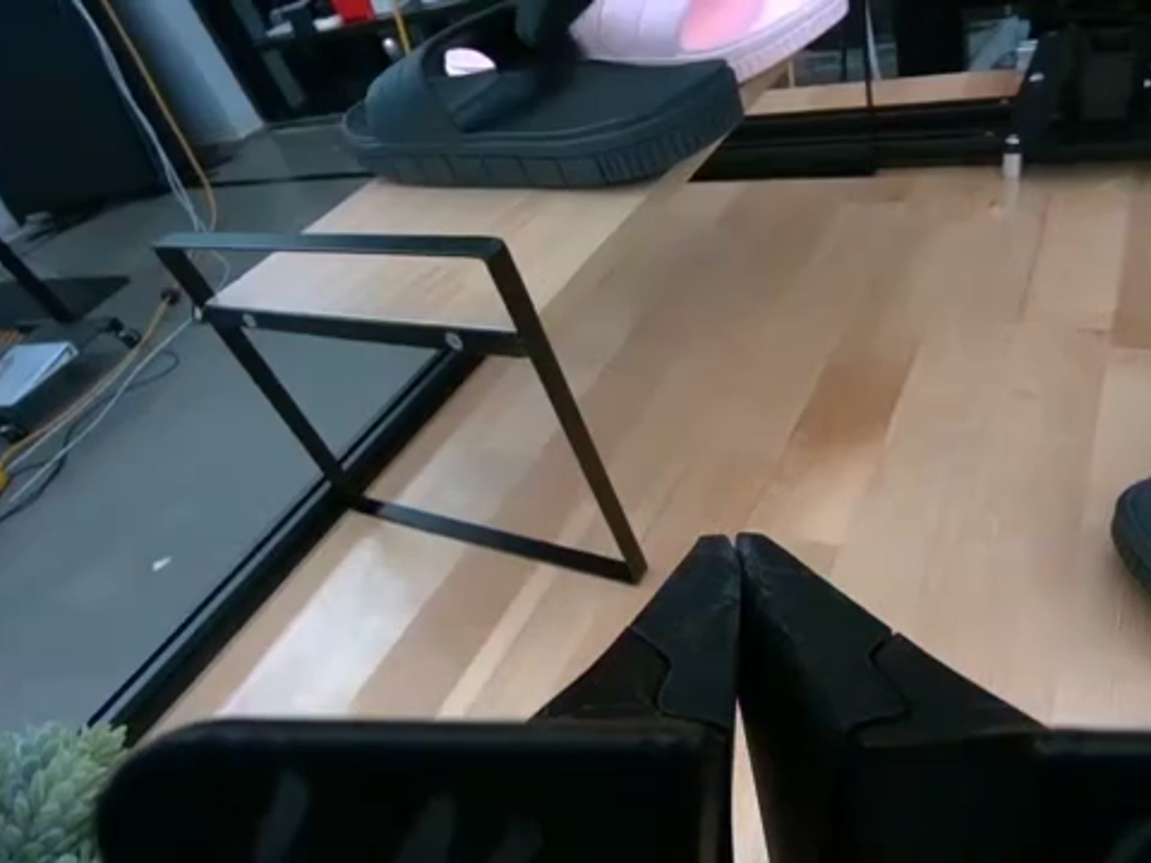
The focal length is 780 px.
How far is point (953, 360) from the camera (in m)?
0.419
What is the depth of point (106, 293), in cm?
339.1
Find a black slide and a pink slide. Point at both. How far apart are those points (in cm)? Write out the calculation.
Black slide: pixel (562, 121), depth ≈ 34.1 cm
Pink slide: pixel (754, 34), depth ≈ 35.7 cm
Offset in the image plane ≈ 9.8 cm
Depth offset = 35.7 − 34.1 = 1.6 cm
Straight-line distance = √(offset in the image plane² + depth offset²) = √(9.8² + 1.6²) = 9.9 cm
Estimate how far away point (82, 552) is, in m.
2.053
